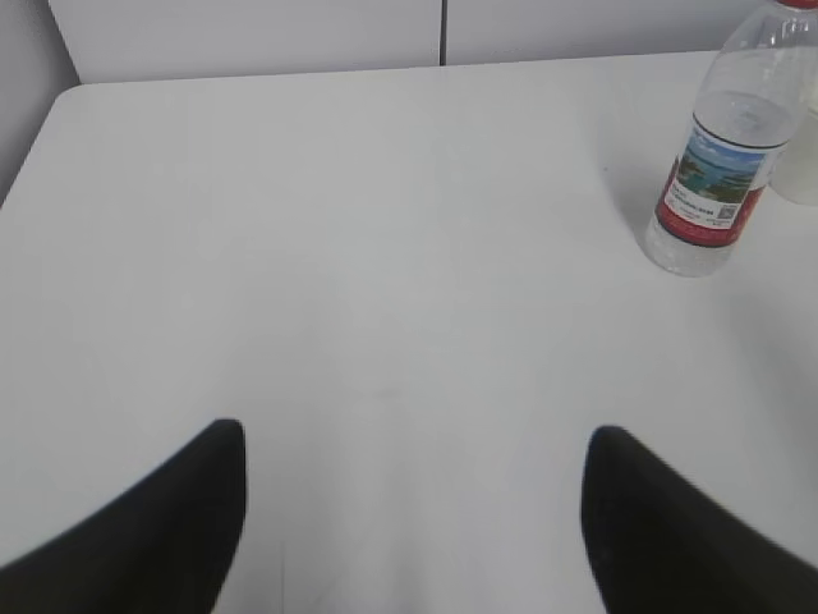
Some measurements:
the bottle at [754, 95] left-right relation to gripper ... right
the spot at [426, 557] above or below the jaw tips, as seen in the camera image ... below
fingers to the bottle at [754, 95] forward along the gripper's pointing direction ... 29.0 centimetres
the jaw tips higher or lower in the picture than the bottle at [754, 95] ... lower
